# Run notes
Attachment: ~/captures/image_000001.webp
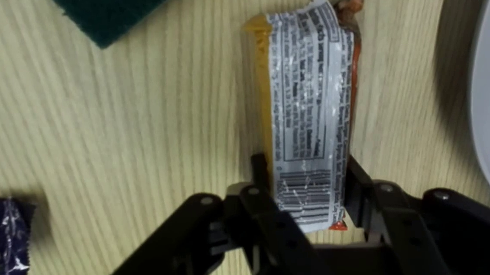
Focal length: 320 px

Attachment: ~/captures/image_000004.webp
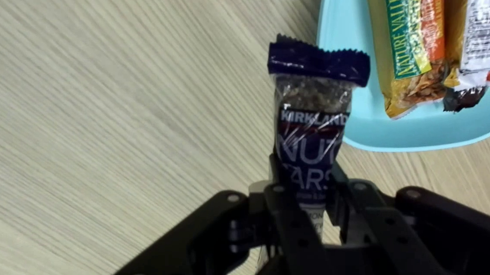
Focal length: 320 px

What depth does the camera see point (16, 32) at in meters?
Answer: Estimated at 0.205m.
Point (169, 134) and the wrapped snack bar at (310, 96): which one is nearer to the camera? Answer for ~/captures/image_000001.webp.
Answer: The wrapped snack bar at (310, 96) sits closer.
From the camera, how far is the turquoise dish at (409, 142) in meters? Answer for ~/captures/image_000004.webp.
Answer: It's about 0.255m away.
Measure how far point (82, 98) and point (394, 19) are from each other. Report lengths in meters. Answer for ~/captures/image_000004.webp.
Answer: Close to 0.221m.
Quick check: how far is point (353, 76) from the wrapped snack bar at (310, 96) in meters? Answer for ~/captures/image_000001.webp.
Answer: Best guess: 0.020m.
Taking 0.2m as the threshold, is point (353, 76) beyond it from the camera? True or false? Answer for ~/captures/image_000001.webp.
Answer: False.
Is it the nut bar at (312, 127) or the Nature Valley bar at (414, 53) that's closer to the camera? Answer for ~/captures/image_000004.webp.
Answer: I'd say the nut bar.
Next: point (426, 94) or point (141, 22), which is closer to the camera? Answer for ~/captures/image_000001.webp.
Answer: The nearer one is point (141, 22).
